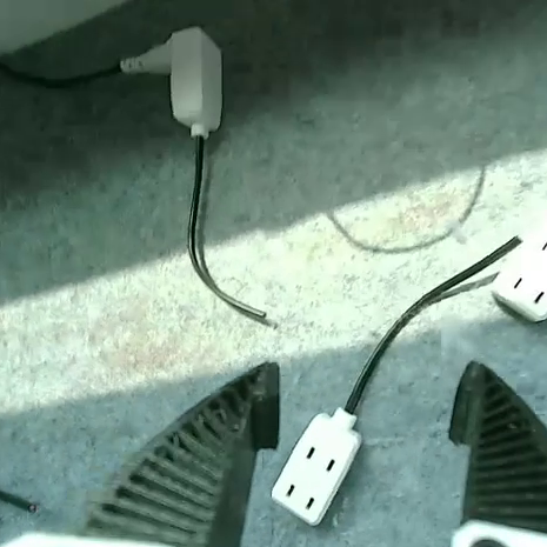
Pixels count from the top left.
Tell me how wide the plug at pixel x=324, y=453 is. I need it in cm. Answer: Approximately 2.9 centimeters
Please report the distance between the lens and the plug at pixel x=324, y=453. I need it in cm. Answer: Approximately 27.4 centimeters
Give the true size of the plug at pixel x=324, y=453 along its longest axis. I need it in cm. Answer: Approximately 5.7 centimeters
